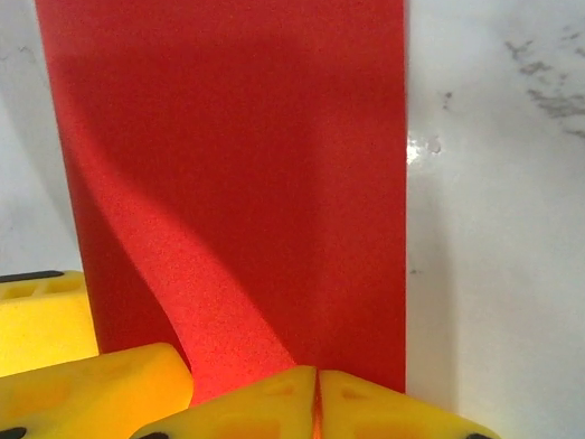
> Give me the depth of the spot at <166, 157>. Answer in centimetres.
11.3
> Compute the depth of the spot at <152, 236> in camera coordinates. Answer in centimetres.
12.2
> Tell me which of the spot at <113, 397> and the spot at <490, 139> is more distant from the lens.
spot at <113, 397>
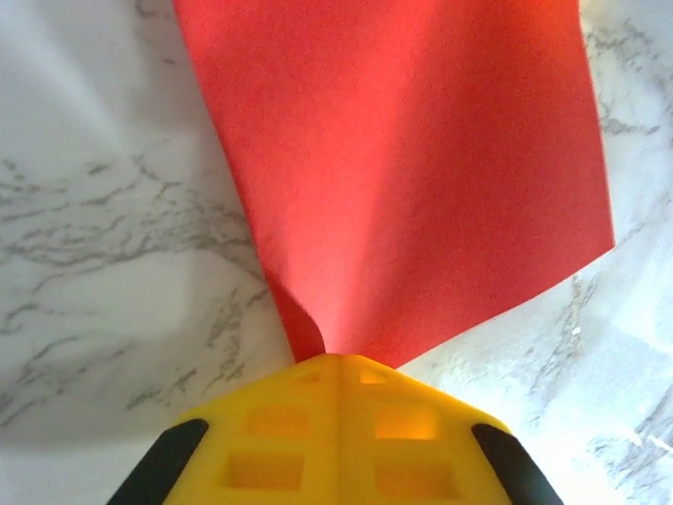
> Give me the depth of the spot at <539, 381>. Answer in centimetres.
13.5
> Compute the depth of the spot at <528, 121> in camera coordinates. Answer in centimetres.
10.0
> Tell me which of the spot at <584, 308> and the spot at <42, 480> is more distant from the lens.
spot at <584, 308>
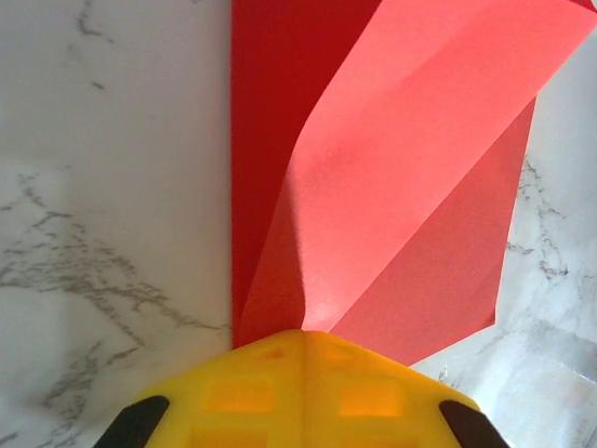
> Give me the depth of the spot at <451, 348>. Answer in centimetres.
13.4
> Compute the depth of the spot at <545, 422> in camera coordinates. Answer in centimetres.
21.4
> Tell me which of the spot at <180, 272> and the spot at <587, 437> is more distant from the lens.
spot at <587, 437>
